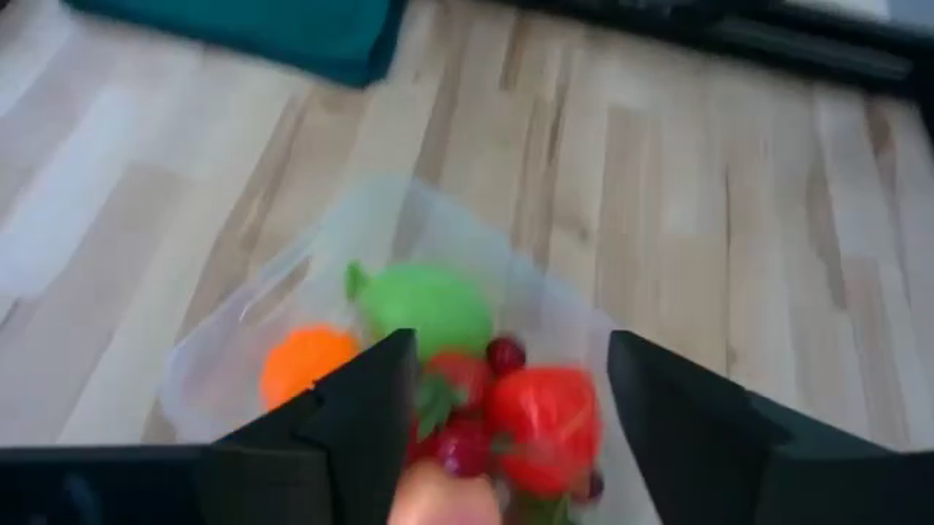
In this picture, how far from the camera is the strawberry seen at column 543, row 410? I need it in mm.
The strawberry seen at column 543, row 410 sits about 213 millimetres away.
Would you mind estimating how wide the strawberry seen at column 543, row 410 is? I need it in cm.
4 centimetres wide.
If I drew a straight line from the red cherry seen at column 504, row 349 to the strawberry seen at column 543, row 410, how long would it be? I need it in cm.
I get 5 centimetres.
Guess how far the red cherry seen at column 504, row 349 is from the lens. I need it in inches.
10 inches.
